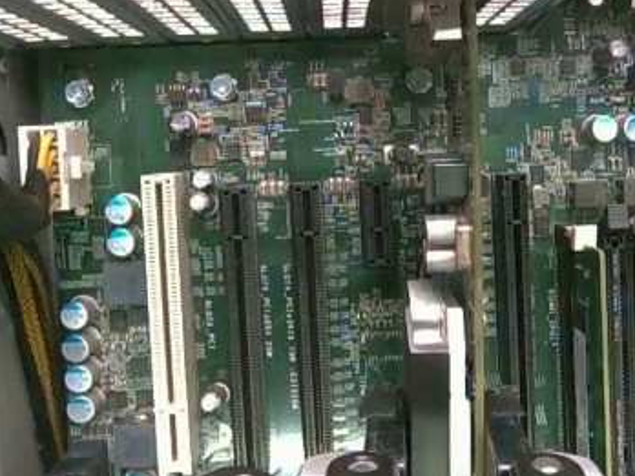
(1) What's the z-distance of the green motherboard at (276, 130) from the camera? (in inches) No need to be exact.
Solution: 9 inches
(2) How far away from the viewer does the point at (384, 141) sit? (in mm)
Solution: 219 millimetres
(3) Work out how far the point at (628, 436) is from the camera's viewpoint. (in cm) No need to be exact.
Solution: 22 centimetres
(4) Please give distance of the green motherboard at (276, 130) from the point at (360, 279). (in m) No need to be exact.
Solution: 0.05 metres
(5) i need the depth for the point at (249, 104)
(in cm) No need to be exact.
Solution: 22 centimetres
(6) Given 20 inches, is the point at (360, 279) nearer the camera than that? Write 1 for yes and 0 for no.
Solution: 1
